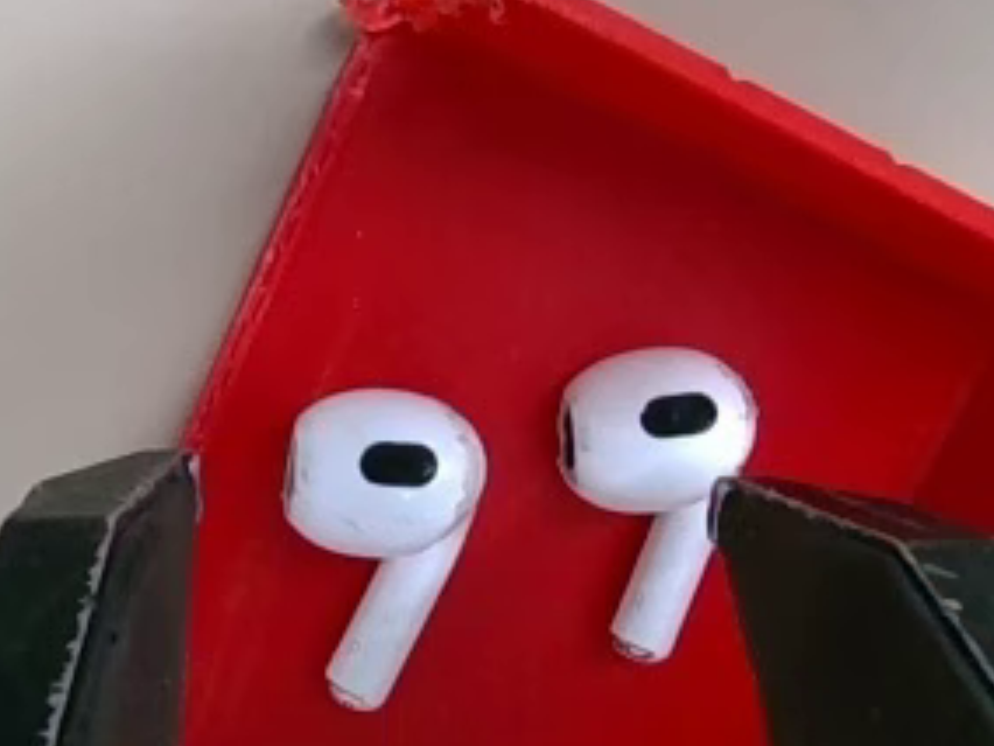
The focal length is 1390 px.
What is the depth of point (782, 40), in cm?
12.9
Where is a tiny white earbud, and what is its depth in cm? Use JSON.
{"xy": [656, 425], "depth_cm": 12.4}
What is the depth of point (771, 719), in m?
0.11
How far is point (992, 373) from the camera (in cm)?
13.3
